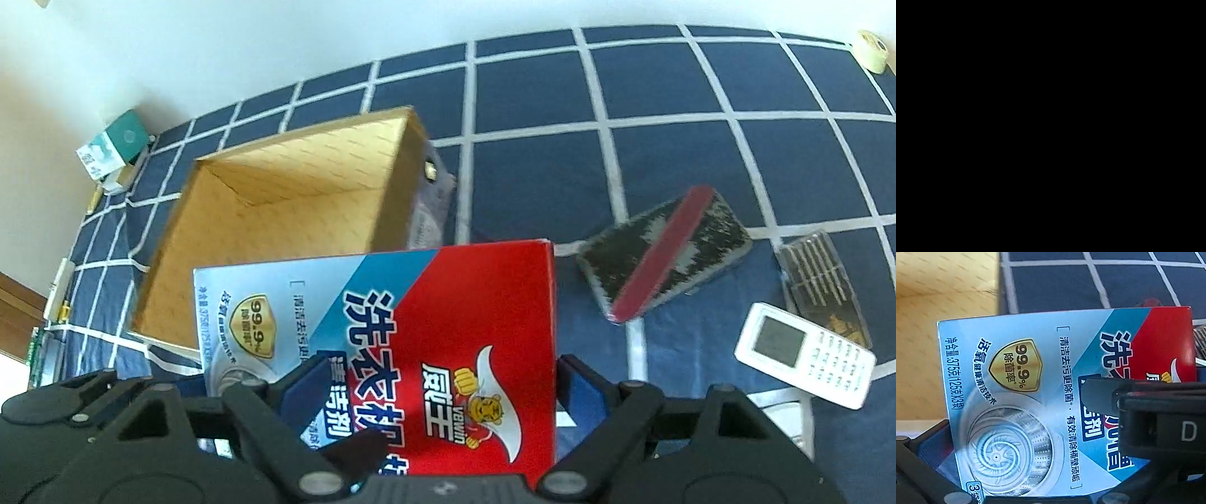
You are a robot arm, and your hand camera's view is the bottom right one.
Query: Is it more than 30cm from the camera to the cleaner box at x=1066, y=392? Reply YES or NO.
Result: NO
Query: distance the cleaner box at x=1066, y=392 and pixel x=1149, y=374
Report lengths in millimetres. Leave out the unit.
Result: 53
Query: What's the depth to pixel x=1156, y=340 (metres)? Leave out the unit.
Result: 0.154
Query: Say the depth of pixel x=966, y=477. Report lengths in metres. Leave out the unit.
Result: 0.132
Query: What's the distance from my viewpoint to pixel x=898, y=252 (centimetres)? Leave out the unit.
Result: 29.0
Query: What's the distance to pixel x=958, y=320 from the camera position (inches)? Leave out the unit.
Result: 5.0
